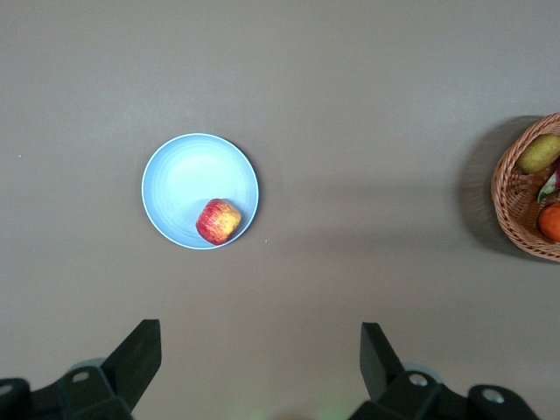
Q1. Does the point at column 113, row 80 sit beyond the 31 inches mark from the camera?
A1. No.

Q2. For this image, determine the depth of the point at column 271, row 108.
A2. It's about 22.6 inches away.

Q3. What's the range from the camera to the point at column 325, row 41?
A3. 21.8 inches from the camera.

